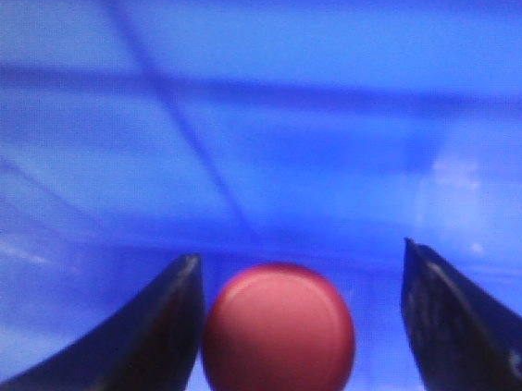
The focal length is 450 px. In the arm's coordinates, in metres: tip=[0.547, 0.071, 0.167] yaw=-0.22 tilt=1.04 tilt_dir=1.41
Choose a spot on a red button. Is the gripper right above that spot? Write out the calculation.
Red button: at (279, 328)
Spot straight below the gripper: (304, 289)
Offset right in the picture: about -0.007 m
Offset up in the picture: about -0.010 m
Picture right, in the arm's axes = (cos(yaw), sin(yaw)) = (cos(-0.22), sin(-0.22)) = (0.976, -0.218)
Picture up, in the arm's axes = (-sin(yaw), cos(yaw)) = (0.218, 0.976)
Move = offset right * picture right + offset up * picture up = -0.007 * (0.976, -0.218) + (-0.010) * (0.218, 0.976) = (-0.009, -0.008) m
New position = tip + move = (0.547, 0.071) + (-0.009, -0.008) = (0.538, 0.063) m
Length of the move = sqrt((-0.009)^2 + (-0.008)^2) = 0.012 m
Lined up (within 0.02 m)? 0.012 < 0.02, so yes
